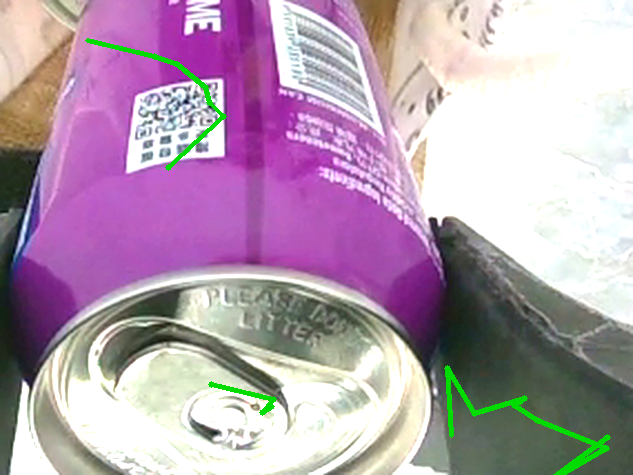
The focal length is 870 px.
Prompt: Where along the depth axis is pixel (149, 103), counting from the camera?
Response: 11.7 cm

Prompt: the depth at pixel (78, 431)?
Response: 12.0 cm

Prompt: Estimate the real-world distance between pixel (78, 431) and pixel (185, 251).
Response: 3.6 cm

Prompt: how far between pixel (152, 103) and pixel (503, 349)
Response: 5.6 cm

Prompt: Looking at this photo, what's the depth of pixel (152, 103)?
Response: 11.7 cm

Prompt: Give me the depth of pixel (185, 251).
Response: 10.1 cm

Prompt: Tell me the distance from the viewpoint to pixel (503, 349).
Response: 10.7 cm

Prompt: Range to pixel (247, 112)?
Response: 11.5 cm

